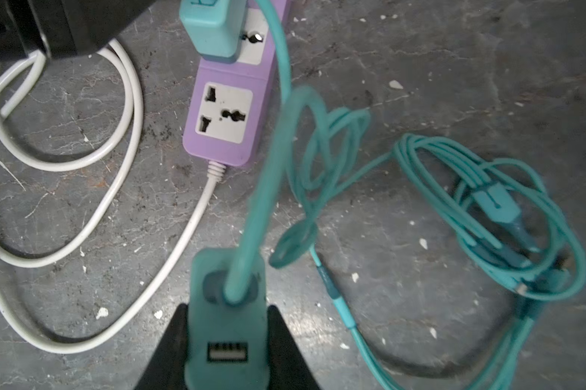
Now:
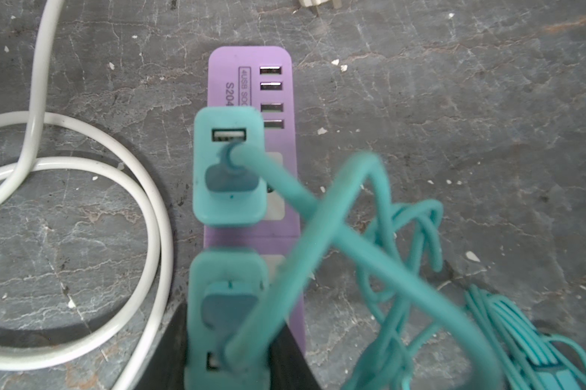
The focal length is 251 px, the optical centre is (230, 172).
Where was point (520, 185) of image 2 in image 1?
[468, 9]
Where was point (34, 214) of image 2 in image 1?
[58, 85]
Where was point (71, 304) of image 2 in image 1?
[85, 139]
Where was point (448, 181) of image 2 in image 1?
[382, 16]
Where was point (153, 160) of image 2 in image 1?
[125, 37]
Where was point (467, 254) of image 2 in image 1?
[390, 83]
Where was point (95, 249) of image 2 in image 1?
[95, 104]
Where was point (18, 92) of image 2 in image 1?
hidden
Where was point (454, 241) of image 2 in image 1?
[378, 73]
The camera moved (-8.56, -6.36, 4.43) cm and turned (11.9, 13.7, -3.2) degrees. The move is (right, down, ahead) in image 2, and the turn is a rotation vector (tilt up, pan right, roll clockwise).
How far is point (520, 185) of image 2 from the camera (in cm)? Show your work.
Match in image 1: (468, 9)
Lens distortion: small, but non-square pixels can throw off triangulation
Depth by eye: about 17.6 cm
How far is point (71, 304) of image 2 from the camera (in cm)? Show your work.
Match in image 1: (85, 139)
Lens distortion: small, but non-square pixels can throw off triangulation
Depth by eye: about 14.3 cm
